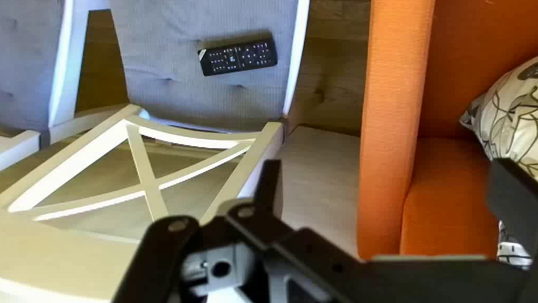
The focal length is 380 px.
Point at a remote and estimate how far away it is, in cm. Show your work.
Position in the image: (237, 57)
Edges: (200, 64), (275, 50)
Apparent span = √((275 - 200)² + (64 - 50)²) = 76 px
True span ≈ 15.8 cm
Distance = focal length × true span / apparent span = 380 × 15.8 / 76 = 79.0 cm
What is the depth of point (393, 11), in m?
0.510
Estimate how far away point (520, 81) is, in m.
0.585
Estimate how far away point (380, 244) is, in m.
0.684
